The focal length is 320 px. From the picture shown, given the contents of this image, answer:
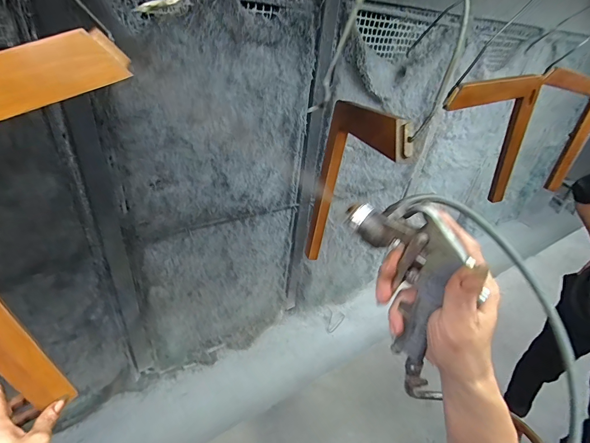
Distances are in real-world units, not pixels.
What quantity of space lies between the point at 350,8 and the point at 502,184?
1.022 metres

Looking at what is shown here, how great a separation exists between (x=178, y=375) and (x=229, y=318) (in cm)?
48.2

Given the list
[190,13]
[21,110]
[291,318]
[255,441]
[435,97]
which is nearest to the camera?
[21,110]

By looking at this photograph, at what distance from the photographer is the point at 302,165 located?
73.27 inches

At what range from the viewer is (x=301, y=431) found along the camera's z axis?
1443 mm

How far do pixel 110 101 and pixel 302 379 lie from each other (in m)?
1.923

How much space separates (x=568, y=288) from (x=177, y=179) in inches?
64.32

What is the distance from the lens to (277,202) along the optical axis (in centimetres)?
192.6

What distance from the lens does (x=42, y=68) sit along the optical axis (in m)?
0.364

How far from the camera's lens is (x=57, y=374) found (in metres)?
0.487

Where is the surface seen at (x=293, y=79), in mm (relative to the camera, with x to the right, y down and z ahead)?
(-8, -683, 1559)

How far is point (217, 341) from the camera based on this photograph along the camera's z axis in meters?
2.284

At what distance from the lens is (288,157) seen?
178.8 centimetres

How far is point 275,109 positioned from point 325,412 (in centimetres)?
147.2

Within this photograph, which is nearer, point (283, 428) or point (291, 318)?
point (283, 428)

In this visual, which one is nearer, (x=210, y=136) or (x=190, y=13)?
(x=190, y=13)

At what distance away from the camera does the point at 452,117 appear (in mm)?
2400

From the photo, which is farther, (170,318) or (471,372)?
(170,318)

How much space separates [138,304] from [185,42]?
131.1cm

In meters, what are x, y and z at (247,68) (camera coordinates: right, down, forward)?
(-0.212, -0.678, 1.437)

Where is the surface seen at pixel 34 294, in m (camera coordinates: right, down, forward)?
(-1.123, 0.316, 1.393)

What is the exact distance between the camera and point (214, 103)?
144.0 centimetres

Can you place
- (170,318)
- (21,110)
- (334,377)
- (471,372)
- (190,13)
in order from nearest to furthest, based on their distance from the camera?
(471,372), (21,110), (190,13), (334,377), (170,318)
